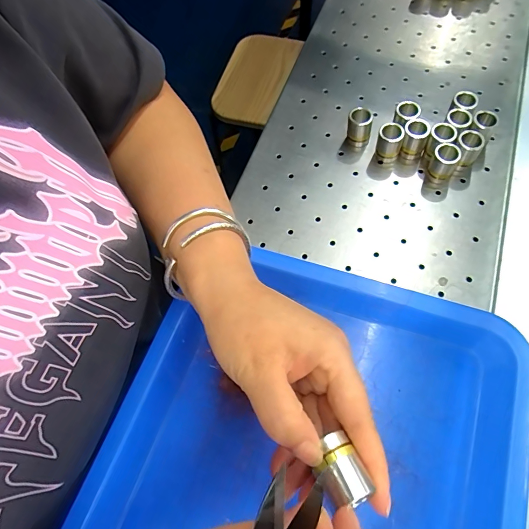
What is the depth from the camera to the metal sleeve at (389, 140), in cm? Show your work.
Opposite edges: (394, 122), (385, 163)
Actual span across the view ≈ 4.0 cm
Span in the image = √((394 - 385)² + (163 - 122)²) = 42 px
Focal length ≈ 370 px
Depth = focal length × actual span / span in the image = 370 × 4.0 / 42 = 35.2 cm
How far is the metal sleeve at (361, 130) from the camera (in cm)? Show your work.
Opposite edges: (362, 107), (355, 147)
Actual span across the view ≈ 3.9 cm
Span in the image = √((362 - 355)² + (147 - 107)²) = 41 px
Depth = focal length × actual span / span in the image = 370 × 3.9 / 41 = 35.2 cm
